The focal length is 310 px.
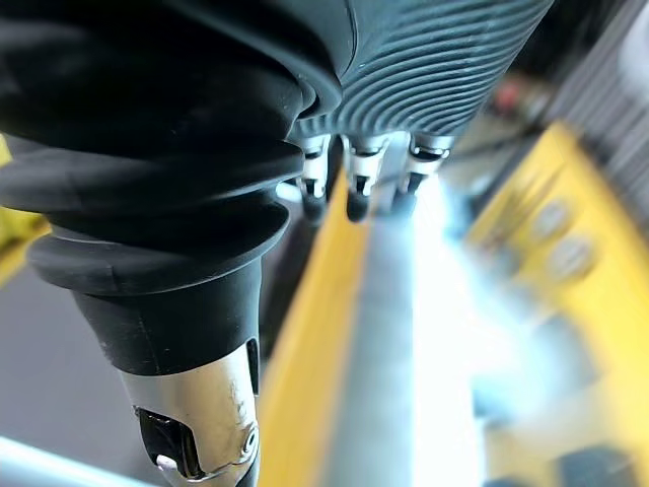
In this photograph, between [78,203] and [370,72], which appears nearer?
[78,203]

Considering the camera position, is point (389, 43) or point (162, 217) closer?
point (162, 217)

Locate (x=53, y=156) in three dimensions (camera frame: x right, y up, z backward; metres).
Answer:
(-0.041, 0.015, -0.047)

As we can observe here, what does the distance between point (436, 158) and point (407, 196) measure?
2.7 cm

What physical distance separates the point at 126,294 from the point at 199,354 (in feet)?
0.079

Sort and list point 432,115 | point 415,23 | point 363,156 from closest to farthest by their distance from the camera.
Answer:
point 415,23, point 432,115, point 363,156

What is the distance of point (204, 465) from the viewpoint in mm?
89

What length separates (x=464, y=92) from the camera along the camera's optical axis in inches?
4.00

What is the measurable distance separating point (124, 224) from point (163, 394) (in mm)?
48

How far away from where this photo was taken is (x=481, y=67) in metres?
0.093

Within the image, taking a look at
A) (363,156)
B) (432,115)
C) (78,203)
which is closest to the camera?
(78,203)

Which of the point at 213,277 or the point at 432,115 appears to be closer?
the point at 213,277

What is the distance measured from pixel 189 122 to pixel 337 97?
0.038 metres

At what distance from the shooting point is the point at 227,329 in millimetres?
77

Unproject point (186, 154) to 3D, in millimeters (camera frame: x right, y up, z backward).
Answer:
(-21, 16, -50)

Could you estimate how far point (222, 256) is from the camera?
61mm

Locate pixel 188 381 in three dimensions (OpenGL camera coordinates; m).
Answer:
(-0.032, -0.032, -0.078)

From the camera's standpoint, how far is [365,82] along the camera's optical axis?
88mm

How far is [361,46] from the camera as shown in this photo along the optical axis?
71 mm

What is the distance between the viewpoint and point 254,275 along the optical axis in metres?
0.079

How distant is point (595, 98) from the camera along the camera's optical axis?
811mm
